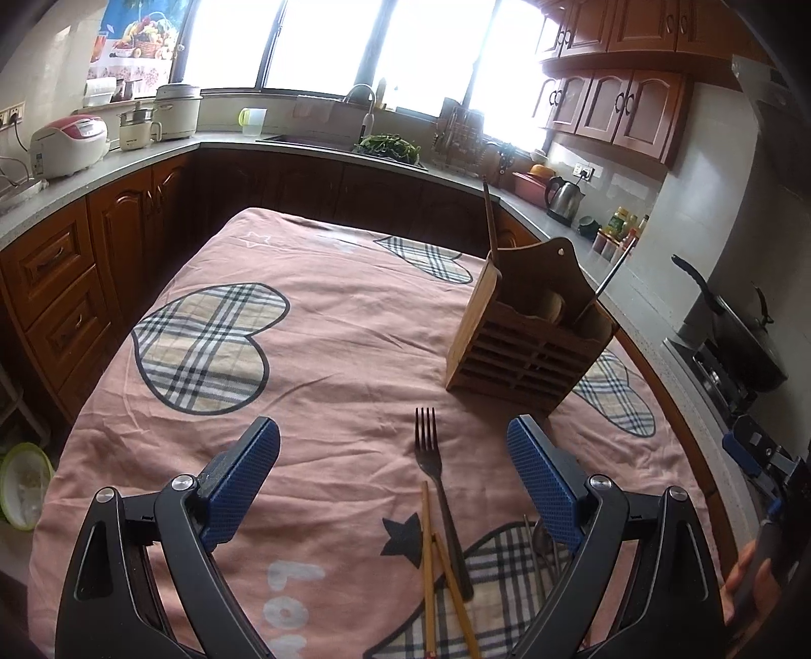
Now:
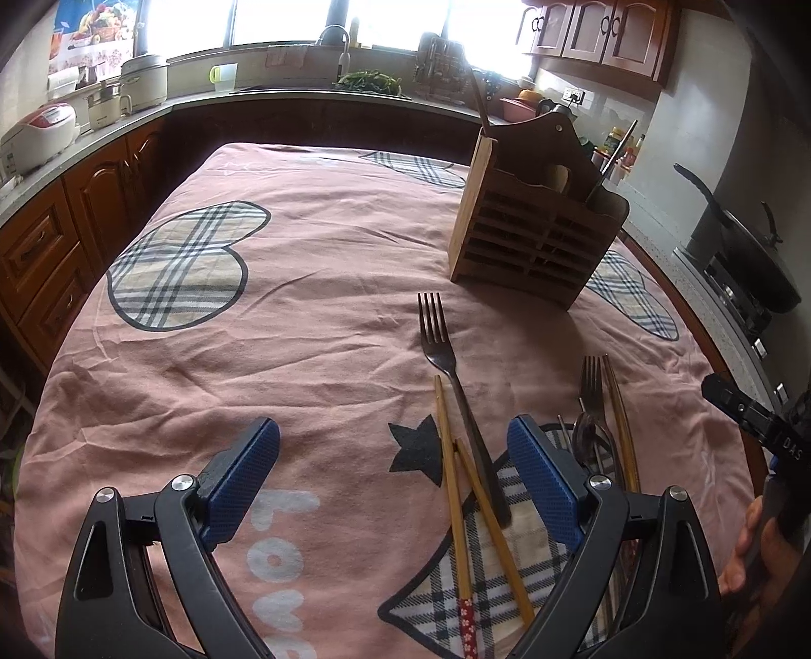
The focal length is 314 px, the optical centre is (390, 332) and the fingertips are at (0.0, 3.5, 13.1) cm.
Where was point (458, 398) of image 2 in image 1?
[440, 500]
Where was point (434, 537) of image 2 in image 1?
[410, 605]
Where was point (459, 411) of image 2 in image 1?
[440, 511]
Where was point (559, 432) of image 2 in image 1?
[523, 528]
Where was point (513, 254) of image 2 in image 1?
[503, 372]
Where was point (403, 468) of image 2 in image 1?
[390, 553]
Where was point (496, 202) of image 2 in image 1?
[493, 330]
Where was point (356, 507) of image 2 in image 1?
[352, 580]
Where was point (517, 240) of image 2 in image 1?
[508, 361]
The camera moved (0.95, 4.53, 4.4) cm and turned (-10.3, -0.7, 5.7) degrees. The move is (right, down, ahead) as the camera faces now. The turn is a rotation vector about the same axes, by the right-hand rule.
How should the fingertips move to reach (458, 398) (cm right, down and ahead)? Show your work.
Same point in image 1: (440, 500)
Lens distortion: too large to triangulate
Estimated depth ≈ 20.3 cm
Right of the camera ≈ 4.5 cm
Down from the camera ≈ 4.4 cm
Offset = (right, down, depth) - fingertips = (4.5, 4.4, 20.3) - (0.0, 3.5, 13.1) = (4.5, 0.9, 7.2) cm
Between the fingers? no
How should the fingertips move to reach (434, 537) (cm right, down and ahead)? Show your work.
Same point in image 1: (410, 605)
Lens distortion: too large to triangulate
Estimated depth ≈ 14.1 cm
Right of the camera ≈ 2.4 cm
Down from the camera ≈ 11.0 cm
Offset = (right, down, depth) - fingertips = (2.4, 11.0, 14.1) - (0.0, 3.5, 13.1) = (2.4, 7.5, 1.0) cm
Between the fingers? no
